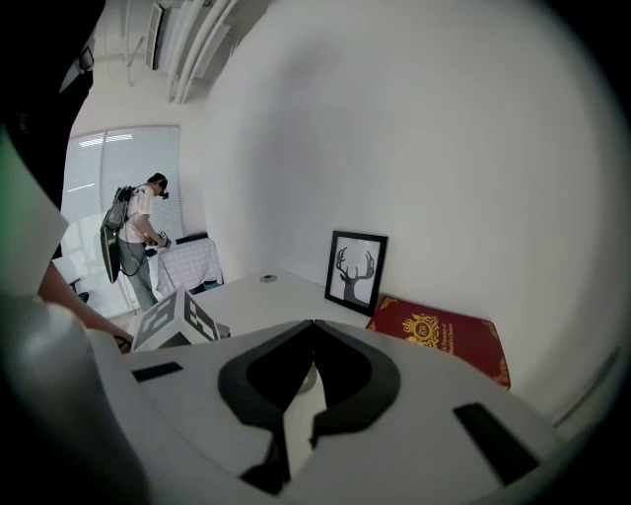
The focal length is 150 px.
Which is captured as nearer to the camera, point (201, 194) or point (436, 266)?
point (436, 266)

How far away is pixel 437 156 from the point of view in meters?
0.217

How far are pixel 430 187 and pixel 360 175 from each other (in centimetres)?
16.3

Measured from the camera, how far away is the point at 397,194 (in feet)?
0.957

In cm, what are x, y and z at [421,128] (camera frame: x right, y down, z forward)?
(21.6, -24.9, 21.7)

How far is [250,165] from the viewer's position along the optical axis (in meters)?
0.646

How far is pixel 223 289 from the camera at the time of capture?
1.582 ft

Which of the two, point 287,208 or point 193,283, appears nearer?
point 287,208

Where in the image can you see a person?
(137,237)

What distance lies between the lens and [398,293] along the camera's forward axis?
33.5 cm

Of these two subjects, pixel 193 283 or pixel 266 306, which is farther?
pixel 193 283

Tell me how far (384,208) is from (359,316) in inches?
10.60

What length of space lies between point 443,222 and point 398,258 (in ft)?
0.413

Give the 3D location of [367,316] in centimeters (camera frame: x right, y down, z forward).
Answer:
(12.8, 16.9, 34.8)

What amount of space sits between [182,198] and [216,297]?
6.589 ft

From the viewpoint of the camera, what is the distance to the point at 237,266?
107.4 cm

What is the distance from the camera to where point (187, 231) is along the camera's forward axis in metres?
1.642

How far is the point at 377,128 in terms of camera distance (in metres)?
0.275
